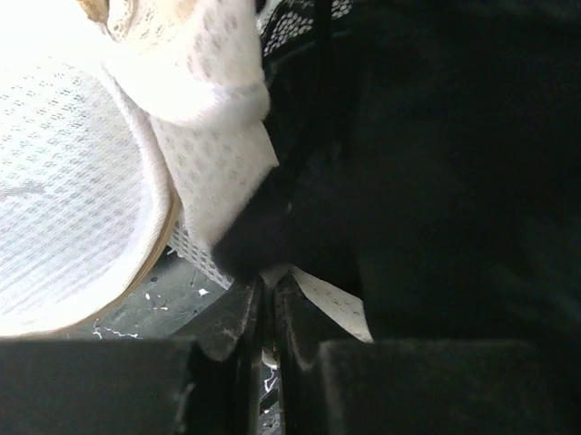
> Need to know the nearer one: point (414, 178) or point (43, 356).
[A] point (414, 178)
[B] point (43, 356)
B
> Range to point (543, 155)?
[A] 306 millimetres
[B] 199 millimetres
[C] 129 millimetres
B
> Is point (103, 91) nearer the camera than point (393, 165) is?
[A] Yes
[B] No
A
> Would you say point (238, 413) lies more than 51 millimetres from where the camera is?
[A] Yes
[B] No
A
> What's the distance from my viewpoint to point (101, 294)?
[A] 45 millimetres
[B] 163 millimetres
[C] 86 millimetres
B
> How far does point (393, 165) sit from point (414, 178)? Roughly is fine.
13 millimetres.
